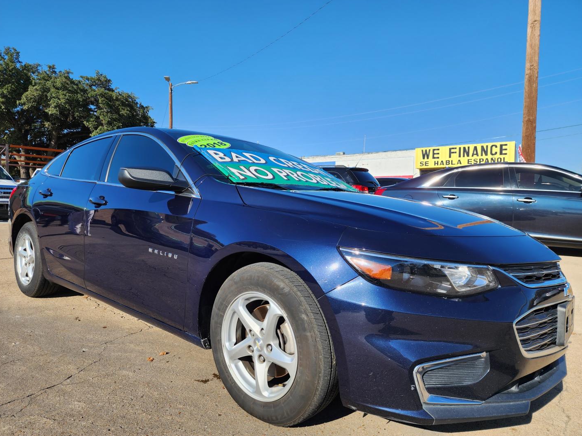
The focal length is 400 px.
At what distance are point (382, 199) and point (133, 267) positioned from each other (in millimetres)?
1561

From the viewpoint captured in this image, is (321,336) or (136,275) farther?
(136,275)

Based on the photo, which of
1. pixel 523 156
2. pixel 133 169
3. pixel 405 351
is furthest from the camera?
pixel 523 156

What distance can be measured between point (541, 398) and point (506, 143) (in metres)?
31.0

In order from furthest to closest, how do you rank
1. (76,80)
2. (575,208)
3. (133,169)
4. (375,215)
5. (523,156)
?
(76,80) > (523,156) > (575,208) > (133,169) > (375,215)

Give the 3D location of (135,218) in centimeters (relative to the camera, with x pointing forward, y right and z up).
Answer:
(245, -96, 0)

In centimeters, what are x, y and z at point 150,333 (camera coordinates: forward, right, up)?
(295, -104, -86)

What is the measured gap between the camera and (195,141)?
2669 millimetres

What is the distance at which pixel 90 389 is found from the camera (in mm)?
2100

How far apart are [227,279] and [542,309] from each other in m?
1.42

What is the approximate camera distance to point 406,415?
4.96 feet

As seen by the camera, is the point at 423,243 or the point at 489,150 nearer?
the point at 423,243

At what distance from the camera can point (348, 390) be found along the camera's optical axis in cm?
158

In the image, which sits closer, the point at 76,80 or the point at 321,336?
the point at 321,336

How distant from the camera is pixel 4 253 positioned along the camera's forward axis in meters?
5.76

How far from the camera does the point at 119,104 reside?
27.9 meters

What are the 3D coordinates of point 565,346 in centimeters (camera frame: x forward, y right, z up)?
(183, 125, -59)

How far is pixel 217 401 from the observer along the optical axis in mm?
2041

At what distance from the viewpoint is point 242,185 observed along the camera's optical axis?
7.38ft

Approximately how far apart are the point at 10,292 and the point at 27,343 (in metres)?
1.54

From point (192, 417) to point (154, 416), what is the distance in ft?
0.58

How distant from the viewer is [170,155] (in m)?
2.53

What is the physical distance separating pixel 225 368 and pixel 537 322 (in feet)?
4.66
